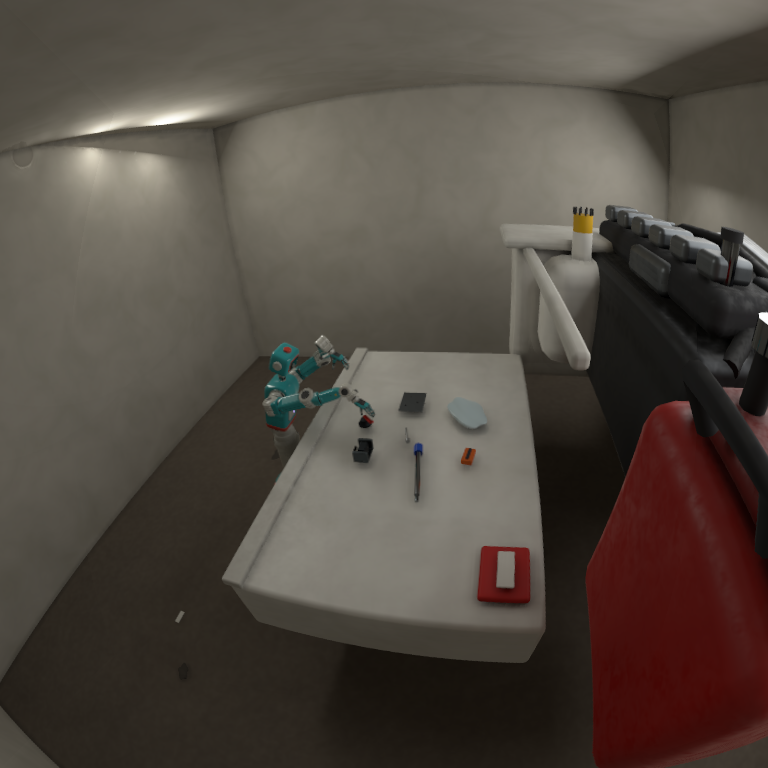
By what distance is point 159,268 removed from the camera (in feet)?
9.626

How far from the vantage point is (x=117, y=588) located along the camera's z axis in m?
1.951

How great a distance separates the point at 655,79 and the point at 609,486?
293.7 cm

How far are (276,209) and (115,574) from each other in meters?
3.507

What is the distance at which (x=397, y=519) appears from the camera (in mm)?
1520

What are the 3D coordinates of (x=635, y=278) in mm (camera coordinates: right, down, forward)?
(1203, -504, 1606)

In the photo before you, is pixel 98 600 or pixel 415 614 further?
pixel 98 600

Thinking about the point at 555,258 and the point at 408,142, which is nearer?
the point at 555,258

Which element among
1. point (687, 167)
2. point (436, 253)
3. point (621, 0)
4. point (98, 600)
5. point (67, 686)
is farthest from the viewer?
point (436, 253)

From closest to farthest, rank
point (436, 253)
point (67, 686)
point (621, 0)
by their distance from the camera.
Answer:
point (621, 0), point (67, 686), point (436, 253)

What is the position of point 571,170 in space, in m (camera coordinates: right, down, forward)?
(1.633, -1.859, 2.876)

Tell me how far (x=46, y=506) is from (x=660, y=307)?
3.534 meters

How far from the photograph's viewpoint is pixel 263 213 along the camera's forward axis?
12.158 ft

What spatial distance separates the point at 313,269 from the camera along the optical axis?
3932 millimetres

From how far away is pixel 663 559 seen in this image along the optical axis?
0.600 metres

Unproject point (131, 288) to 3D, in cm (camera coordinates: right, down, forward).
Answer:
(-198.4, -75.0, 265.0)

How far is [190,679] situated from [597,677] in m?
1.876

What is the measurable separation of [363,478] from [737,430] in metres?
1.512

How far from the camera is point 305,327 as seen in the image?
14.161ft

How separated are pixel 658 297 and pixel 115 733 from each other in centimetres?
331.4

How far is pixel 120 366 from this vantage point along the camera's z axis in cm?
260.1

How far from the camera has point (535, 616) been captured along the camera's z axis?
3.537ft

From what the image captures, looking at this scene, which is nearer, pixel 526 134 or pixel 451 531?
pixel 451 531
